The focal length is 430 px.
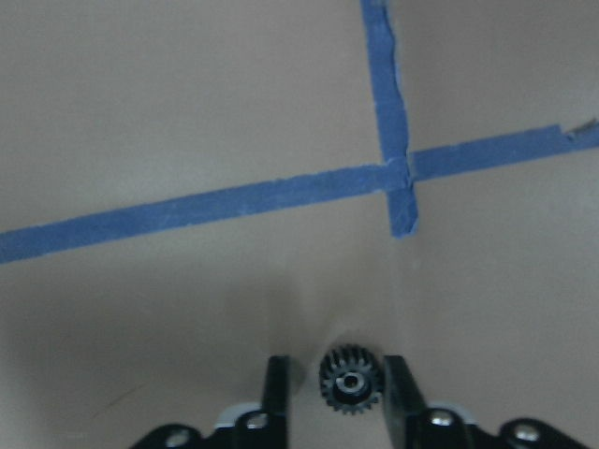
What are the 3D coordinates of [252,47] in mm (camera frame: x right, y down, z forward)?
(-15, -55, 134)

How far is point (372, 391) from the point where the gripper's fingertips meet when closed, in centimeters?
1.5

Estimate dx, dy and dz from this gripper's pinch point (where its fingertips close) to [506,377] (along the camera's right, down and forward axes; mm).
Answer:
(64, -1, 1)

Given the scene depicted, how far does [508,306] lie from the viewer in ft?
0.510

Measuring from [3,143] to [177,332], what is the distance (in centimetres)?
8.3

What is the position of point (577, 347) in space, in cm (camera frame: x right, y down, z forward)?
(10.2, 4.5, 16.0)

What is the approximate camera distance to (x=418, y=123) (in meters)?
0.141

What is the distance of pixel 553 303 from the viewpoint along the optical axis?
15.6cm

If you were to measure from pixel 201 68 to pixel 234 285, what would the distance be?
0.235 ft

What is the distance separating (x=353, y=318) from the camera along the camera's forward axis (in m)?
0.154

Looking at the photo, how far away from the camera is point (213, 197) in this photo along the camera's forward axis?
14.3cm

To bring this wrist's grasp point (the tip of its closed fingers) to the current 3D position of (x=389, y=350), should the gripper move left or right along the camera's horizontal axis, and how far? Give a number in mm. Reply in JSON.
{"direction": "right", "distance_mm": 19}

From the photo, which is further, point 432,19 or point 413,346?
point 413,346

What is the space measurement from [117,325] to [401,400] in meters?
0.098

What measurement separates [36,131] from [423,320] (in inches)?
5.65

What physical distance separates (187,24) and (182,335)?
0.336 feet

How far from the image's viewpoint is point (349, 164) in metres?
0.143

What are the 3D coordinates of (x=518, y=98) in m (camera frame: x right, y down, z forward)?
(0.070, -0.041, 0.140)

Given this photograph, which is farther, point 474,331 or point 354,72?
point 474,331

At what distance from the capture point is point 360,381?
0.485ft

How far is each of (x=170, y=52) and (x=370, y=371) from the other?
0.404ft

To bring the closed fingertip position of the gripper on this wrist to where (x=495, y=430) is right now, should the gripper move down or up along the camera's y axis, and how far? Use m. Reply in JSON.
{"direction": "down", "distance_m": 0.021}

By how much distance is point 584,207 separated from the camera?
14.9 cm

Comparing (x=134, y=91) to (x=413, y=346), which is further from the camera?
(x=413, y=346)

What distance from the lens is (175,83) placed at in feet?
0.444
